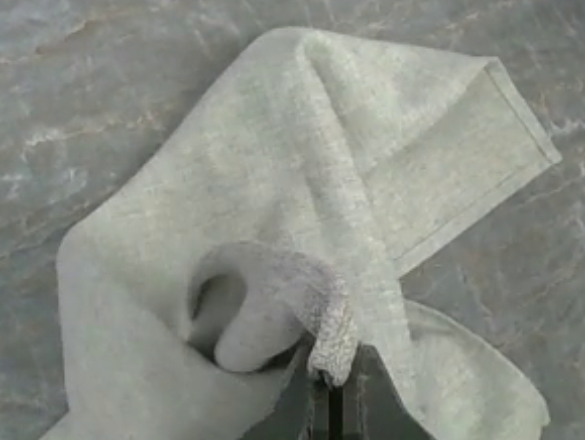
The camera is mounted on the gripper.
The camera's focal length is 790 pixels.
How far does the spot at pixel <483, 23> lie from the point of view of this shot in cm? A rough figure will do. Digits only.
51
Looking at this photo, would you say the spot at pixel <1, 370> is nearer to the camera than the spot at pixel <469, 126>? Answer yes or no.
Yes.
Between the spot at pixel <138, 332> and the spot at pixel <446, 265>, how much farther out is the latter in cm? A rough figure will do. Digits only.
7
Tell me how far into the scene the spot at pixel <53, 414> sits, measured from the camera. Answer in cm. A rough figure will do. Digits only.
39
